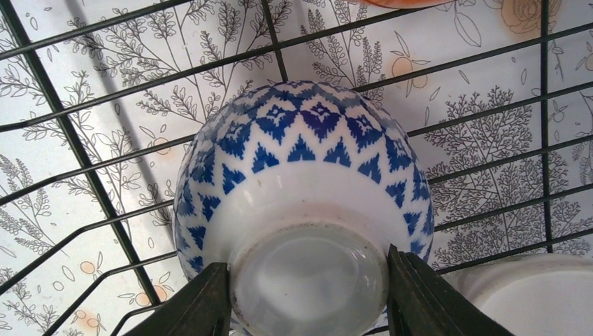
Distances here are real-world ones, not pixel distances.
need distance point <469, 211> to point <410, 319>

about 5.0 inches

Point <260, 51> vs point <469, 211>: is the first one nearer the camera? Return a boolean.

true

What's the 3D distance point <23, 234> to point <107, 252>?

about 1.8 inches

